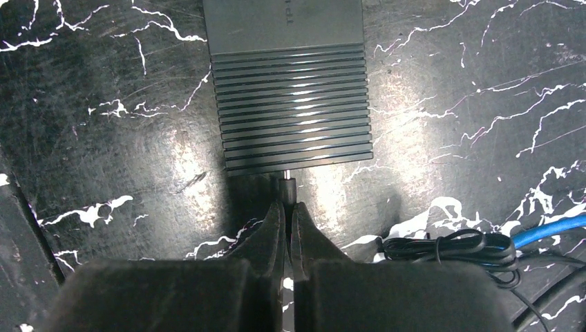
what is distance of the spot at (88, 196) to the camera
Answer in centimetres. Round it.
14 cm

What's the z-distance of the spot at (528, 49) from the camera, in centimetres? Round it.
17 cm

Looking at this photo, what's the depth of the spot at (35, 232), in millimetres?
145 mm

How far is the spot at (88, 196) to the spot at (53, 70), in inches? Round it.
2 in

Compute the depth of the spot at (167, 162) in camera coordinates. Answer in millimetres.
147 mm

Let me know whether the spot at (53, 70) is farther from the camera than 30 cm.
No

